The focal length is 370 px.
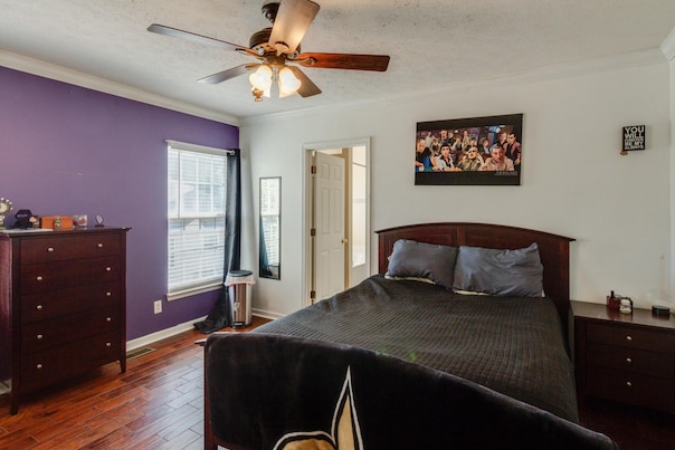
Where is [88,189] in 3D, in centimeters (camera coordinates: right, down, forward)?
(-212, -30, 313)

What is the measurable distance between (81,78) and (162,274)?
74.4 inches

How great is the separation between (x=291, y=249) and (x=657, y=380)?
10.8 feet

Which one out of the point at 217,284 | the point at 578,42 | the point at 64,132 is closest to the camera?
the point at 578,42

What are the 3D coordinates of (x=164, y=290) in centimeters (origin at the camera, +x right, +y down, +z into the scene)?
(-177, 68, 380)

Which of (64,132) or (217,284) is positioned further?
(217,284)

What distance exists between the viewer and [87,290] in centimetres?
280

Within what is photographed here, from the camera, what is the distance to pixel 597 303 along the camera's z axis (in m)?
2.82

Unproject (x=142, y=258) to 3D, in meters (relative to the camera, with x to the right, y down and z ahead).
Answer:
(-1.89, 0.32, 3.58)

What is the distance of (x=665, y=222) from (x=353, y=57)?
246cm

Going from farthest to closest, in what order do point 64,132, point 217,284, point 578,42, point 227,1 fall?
point 217,284 → point 64,132 → point 578,42 → point 227,1

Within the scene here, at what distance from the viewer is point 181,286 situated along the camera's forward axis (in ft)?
13.1

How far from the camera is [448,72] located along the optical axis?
2.98 meters

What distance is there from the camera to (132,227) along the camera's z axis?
347cm

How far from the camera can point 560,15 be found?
6.85 feet

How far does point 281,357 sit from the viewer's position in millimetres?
1469

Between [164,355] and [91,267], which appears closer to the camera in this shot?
[91,267]

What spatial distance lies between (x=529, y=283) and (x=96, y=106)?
378 cm

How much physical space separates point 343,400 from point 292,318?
0.80 m

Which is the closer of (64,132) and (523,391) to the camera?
(523,391)

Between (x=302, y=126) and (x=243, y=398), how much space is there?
126 inches

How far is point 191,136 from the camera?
4005mm

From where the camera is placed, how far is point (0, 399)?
102 inches
